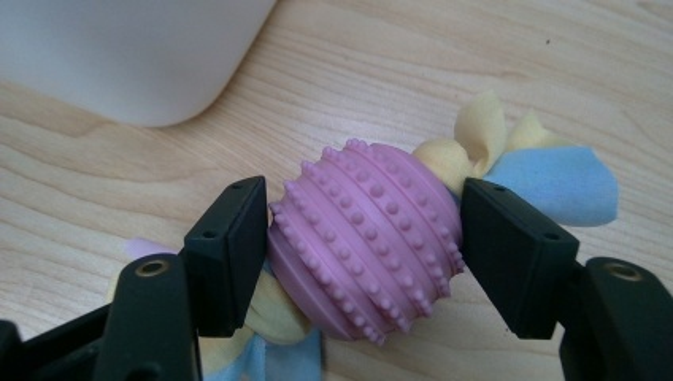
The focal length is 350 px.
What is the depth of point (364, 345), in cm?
12.7
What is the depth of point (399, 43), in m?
0.162
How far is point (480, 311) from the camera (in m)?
0.129
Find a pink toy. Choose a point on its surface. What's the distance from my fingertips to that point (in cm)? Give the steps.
Where the fingertips would meet: at (363, 210), depth ≈ 11.2 cm
Pink toy: at (365, 234), depth ≈ 8.1 cm
Forward = object depth - fingertip depth = 8.1 - 11.2 = -3.1 cm
Right of the fingertips ≈ -0.2 cm
Down from the fingertips ≈ 0.4 cm
Total distance = sqrt(forward^2 + right^2 + down^2) = sqrt((-3.1)^2 + (-0.2)^2 + 0.4^2) = 3.1 cm
